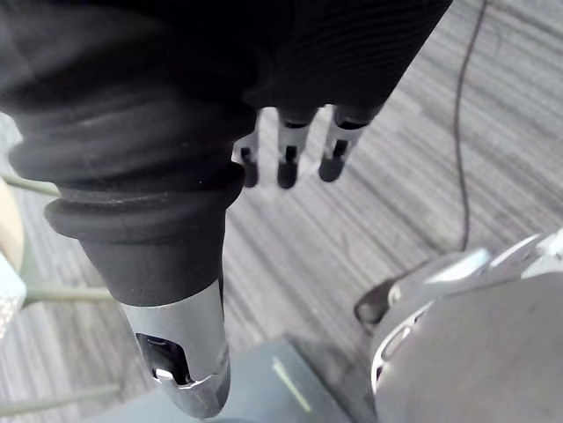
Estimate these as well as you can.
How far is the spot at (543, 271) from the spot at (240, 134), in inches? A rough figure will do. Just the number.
7
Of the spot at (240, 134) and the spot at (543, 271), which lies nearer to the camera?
spot at (240, 134)
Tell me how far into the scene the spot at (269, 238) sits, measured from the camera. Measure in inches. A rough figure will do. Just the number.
28
